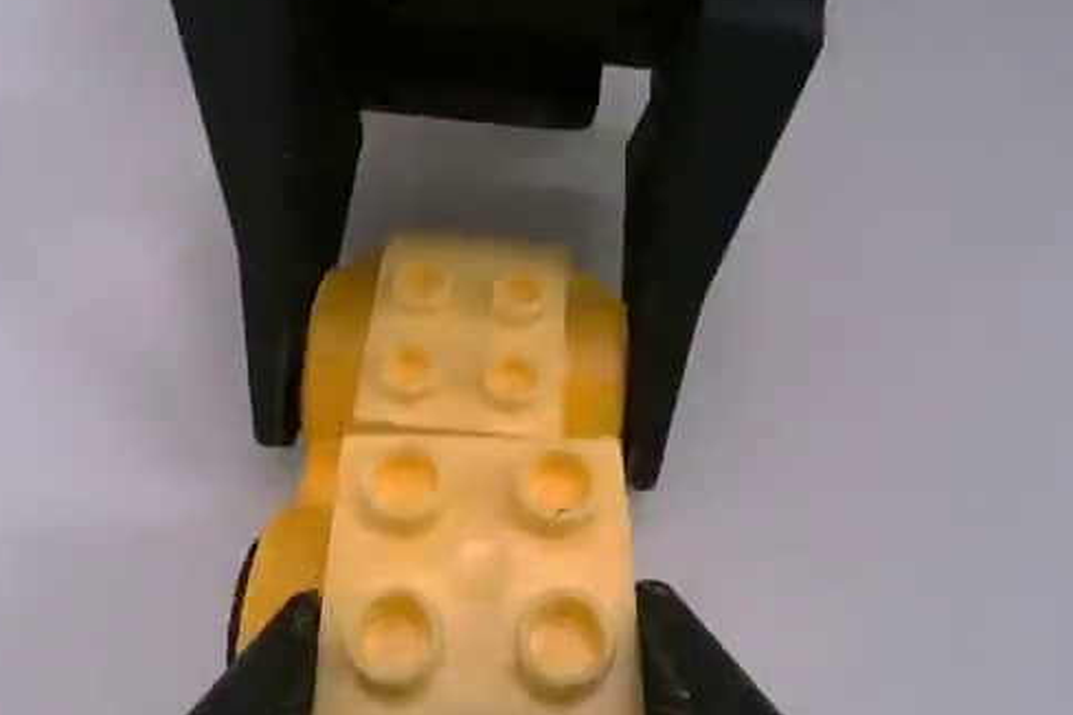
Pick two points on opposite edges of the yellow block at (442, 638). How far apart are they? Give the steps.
Actual size ≈ 3.1 cm
Edge pixels: (321, 638), (635, 638)
Size in pixels = 635 − 321 = 314 px
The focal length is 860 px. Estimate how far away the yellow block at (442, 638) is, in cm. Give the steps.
Distance from the camera = focal length × actual size ÷ size in pixels = 860 × 3.1 ÷ 314 = 8.5 cm
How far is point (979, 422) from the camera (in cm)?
17.9
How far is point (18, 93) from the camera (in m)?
0.220
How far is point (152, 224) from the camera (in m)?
0.198
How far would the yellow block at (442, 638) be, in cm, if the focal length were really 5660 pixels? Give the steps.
Distance from the camera = focal length × actual size ÷ size in pixels = 5660 × 3.1 ÷ 314 = 55.9 cm
